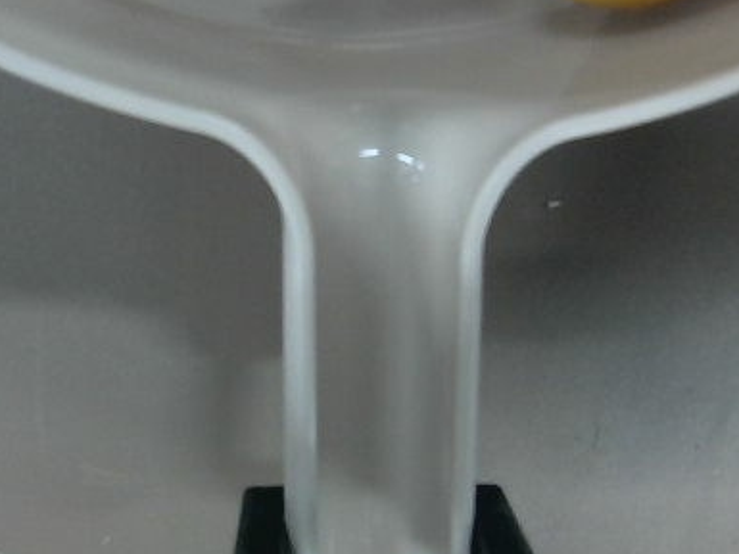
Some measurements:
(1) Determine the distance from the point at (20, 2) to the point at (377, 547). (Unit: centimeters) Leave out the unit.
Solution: 11.1
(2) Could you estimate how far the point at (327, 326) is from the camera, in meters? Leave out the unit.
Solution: 0.145
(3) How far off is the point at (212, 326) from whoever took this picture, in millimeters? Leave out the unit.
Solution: 209
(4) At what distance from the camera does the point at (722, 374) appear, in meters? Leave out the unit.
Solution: 0.226
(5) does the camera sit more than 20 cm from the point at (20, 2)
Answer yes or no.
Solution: No.
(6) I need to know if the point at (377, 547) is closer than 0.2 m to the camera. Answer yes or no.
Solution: Yes.
